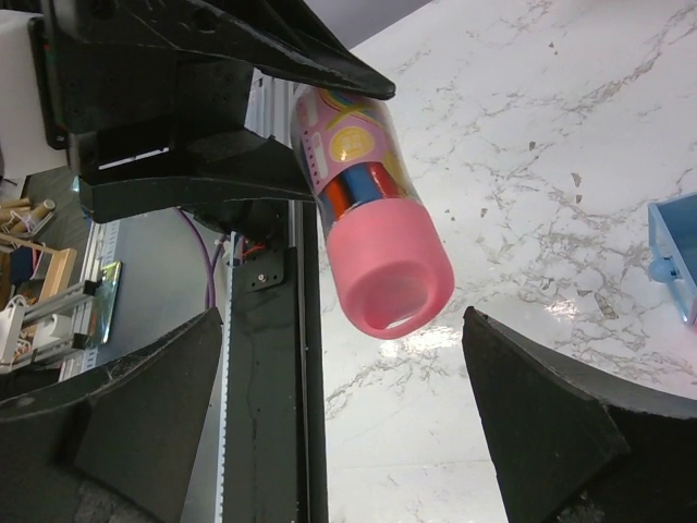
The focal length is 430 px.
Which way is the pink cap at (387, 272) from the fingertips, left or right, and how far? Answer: right 0.6 inches
